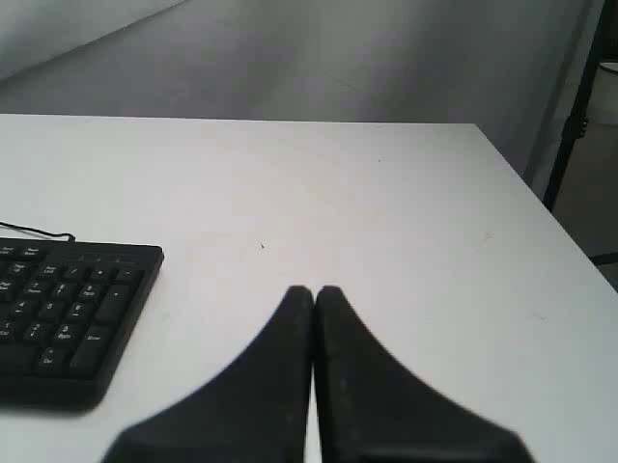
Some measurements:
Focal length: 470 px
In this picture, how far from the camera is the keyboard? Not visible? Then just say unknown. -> About 33.4 cm.
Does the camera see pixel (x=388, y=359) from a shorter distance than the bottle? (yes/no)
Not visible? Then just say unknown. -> unknown
